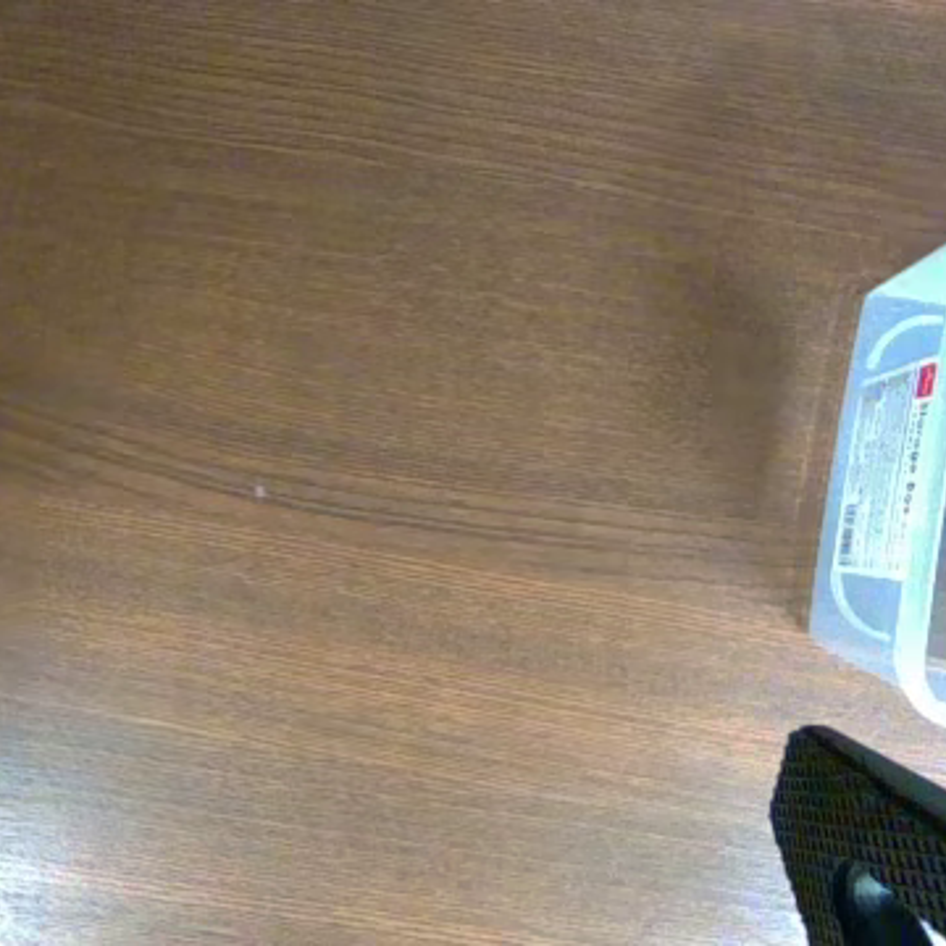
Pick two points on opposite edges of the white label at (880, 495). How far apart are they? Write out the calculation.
Actual size ≈ 7.7 cm
Edges: (869, 573), (898, 370)
Apparent size = sqrt((898 - 869)^2 + (573 - 370)^2) = 205 px
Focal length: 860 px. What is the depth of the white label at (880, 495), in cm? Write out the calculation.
Distance from the camera = focal length * actual size / apparent size = 860 * 7.7 / 205 = 32.3 cm
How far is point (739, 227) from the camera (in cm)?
38.8
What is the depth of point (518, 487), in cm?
38.8
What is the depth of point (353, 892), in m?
0.39
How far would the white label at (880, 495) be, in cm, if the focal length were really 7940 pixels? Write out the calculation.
Distance from the camera = focal length * actual size / apparent size = 7940 * 7.7 / 205 = 298.2 cm
